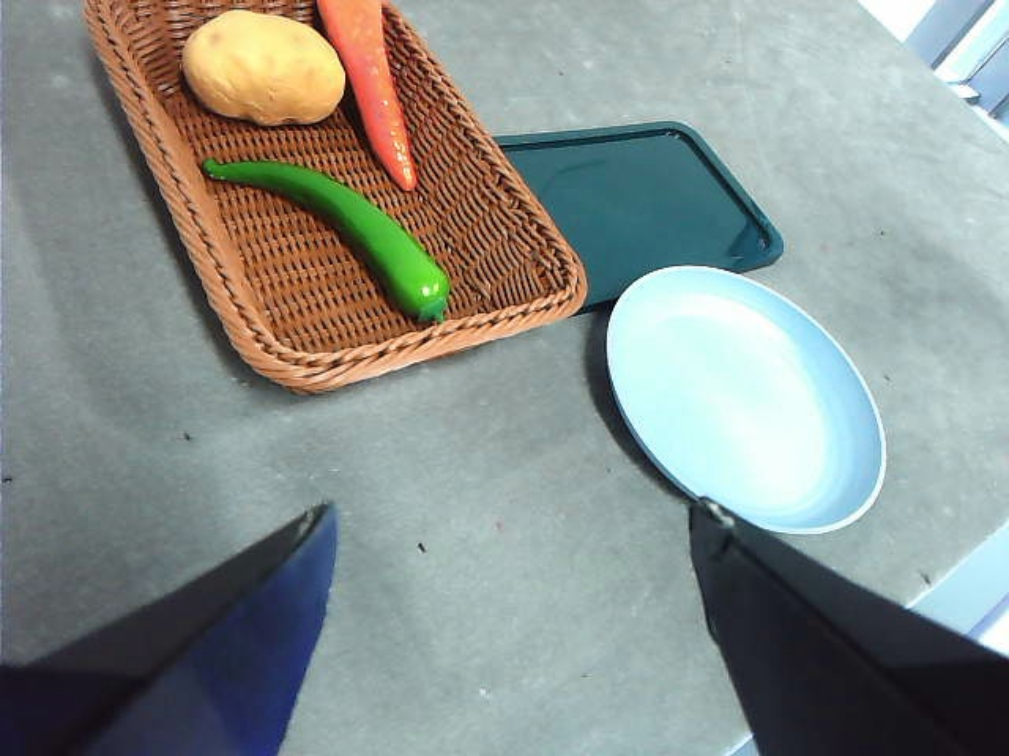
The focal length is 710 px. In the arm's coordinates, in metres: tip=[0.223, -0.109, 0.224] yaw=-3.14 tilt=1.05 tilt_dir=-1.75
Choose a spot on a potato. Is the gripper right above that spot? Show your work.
Potato: pixel (264, 66)
Going straight down, the gripper lands at: (365, 752)
Error right in the picture ~ -0.111 m
Error up in the picture ~ 0.333 m
Picture right, in the arm's axes = (cos(yaw), sin(yaw)) = (cos(-3.14), sin(-3.14)) = (-1.000, -0.002)
Picture up, in the arm's axes = (-sin(yaw), cos(yaw)) = (0.002, -1.000)
Move = error right * picture right + error up * picture up = -0.111 * (-1.000, -0.002) + 0.333 * (0.002, -1.000) = (0.112, -0.333) m
Goal = tip + move = (0.223, -0.109) + (0.112, -0.333) = (0.335, -0.442) m
Distance to move = sqrt(0.112**2 + (-0.333)**2) = 0.351 m
Lined up (within 0.02 m)? 0.351 >= 0.02, so no
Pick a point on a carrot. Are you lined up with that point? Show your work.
Carrot: pixel (374, 82)
Going straight down, the gripper lands at: (365, 752)
Error right in the picture ~ -0.050 m
Error up in the picture ~ 0.358 m
Picture right, in the arm's axes = (cos(yaw), sin(yaw)) = (cos(-3.14), sin(-3.14)) = (-1.000, -0.002)
Picture up, in the arm's axes = (-sin(yaw), cos(yaw)) = (0.002, -1.000)
Move = error right * picture right + error up * picture up = -0.050 * (-1.000, -0.002) + 0.358 * (0.002, -1.000) = (0.051, -0.358) m
Goal = tip + move = (0.223, -0.109) + (0.051, -0.358) = (0.274, -0.467) m
Distance to move = sqrt(0.051**2 + (-0.358)**2) = 0.362 m
Lined up (within 0.02 m)? 0.362 >= 0.02, so no
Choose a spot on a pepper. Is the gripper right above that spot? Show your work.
Pepper: pixel (376, 240)
Going straight down, the gripper lands at: (365, 752)
Error right in the picture ~ -0.033 m
Error up in the picture ~ 0.240 m
Picture right, in the arm's axes = (cos(yaw), sin(yaw)) = (cos(-3.14), sin(-3.14)) = (-1.000, -0.002)
Picture up, in the arm's axes = (-sin(yaw), cos(yaw)) = (0.002, -1.000)
Move = error right * picture right + error up * picture up = -0.033 * (-1.000, -0.002) + 0.240 * (0.002, -1.000) = (0.033, -0.240) m
Goal = tip + move = (0.223, -0.109) + (0.033, -0.240) = (0.256, -0.349) m
Distance to move = sqrt(0.033**2 + (-0.240)**2) = 0.242 m
Lined up (within 0.02 m)? 0.242 >= 0.02, so no
